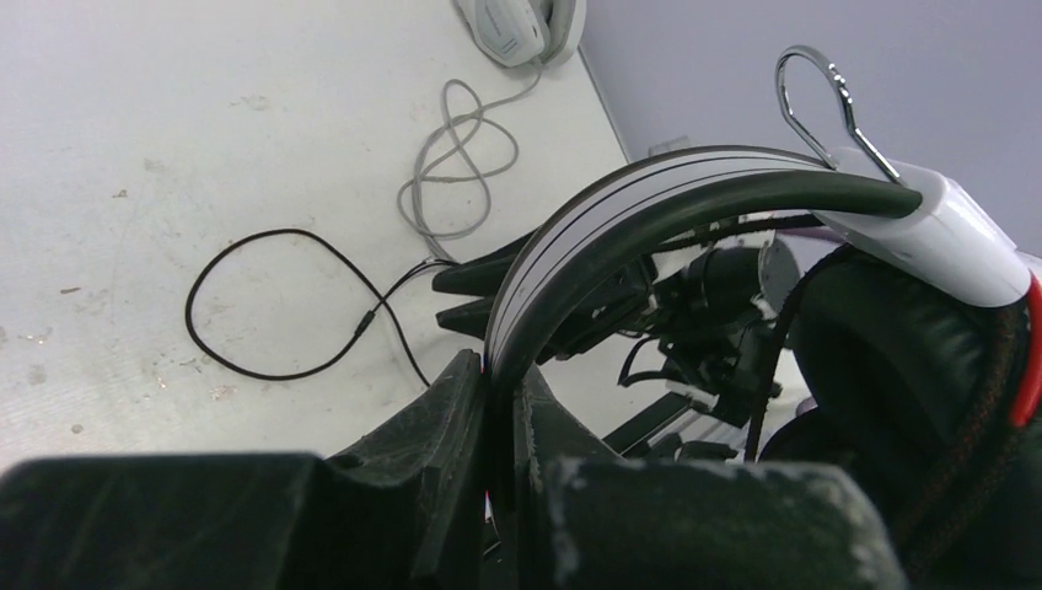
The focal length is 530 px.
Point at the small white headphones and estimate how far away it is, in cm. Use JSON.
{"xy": [526, 30], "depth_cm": 67.5}
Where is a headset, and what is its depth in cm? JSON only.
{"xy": [909, 322], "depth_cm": 12.9}
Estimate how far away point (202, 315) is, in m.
0.47
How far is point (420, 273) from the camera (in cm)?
59.6
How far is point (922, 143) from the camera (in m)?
0.60
